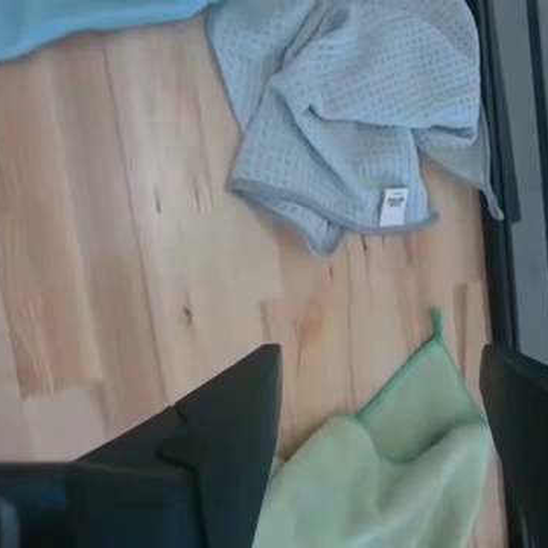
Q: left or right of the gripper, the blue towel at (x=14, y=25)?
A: left
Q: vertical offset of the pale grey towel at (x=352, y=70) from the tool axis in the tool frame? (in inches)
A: 2.8in up
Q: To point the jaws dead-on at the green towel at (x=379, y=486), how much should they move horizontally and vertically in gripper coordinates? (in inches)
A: 1.0in right, 9.4in down
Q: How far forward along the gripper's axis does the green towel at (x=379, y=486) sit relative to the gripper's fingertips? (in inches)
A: 8.4in
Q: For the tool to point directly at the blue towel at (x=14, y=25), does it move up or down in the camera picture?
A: up
